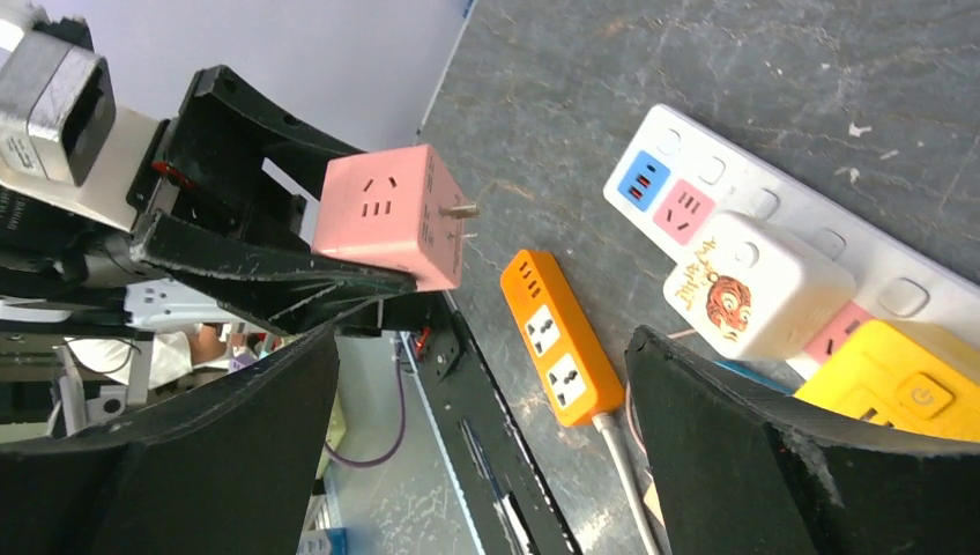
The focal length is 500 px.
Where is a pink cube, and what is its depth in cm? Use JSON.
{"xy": [386, 228], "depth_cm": 24.0}
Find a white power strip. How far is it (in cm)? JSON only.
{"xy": [685, 176], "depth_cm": 32.7}
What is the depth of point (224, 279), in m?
0.222
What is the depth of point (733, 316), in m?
0.233
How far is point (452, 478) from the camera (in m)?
0.560
